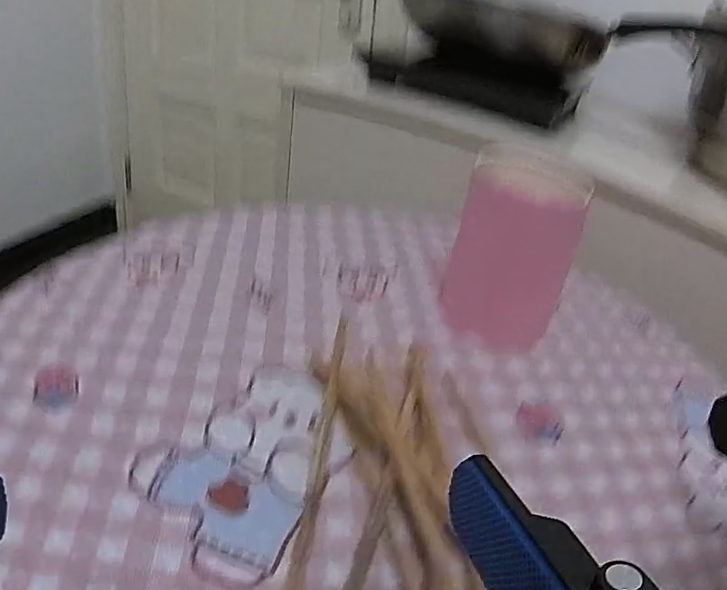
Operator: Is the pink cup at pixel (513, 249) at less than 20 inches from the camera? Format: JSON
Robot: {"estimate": true}
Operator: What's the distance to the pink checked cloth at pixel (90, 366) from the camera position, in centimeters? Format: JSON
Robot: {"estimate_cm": 28.9}
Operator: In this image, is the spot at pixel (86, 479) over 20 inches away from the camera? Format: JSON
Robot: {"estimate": false}
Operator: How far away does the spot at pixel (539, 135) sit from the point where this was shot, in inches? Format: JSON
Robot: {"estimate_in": 23.9}
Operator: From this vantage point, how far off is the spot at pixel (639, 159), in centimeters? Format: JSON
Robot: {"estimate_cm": 63.1}
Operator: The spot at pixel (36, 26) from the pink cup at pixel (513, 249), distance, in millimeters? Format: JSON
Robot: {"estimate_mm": 1539}
